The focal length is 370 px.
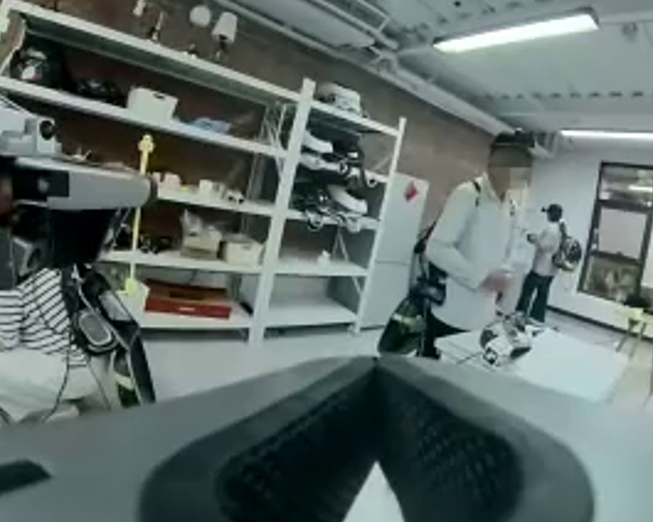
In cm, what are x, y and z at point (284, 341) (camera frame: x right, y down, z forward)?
(-32.1, 61.3, 291.2)

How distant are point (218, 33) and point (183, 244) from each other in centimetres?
137.8

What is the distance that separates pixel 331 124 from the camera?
2.893 meters

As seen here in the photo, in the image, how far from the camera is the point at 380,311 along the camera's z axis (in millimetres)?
3411

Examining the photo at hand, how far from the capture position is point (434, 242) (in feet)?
4.856

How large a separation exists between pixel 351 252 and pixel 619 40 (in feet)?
9.400

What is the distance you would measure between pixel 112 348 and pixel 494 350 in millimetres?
1287

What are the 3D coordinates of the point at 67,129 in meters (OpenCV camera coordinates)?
(-1.782, -0.804, 2.205)

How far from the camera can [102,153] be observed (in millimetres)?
2377

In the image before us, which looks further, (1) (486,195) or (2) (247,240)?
(2) (247,240)

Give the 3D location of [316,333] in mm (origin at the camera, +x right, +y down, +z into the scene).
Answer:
(-84, 598, 3131)

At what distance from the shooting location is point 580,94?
320.6cm

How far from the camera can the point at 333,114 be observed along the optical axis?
2594mm

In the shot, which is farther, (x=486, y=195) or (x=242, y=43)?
(x=242, y=43)

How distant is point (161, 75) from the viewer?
2.397 metres

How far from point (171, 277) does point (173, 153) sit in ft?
3.048

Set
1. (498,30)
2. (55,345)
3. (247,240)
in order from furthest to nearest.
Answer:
(247,240) > (498,30) > (55,345)

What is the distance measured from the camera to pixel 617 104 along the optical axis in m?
2.958

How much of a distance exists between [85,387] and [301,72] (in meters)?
2.795

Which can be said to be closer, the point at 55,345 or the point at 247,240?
the point at 55,345

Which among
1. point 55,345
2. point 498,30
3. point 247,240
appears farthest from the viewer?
point 247,240

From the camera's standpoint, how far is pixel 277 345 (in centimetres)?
281.6

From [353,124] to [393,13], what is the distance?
1022 millimetres
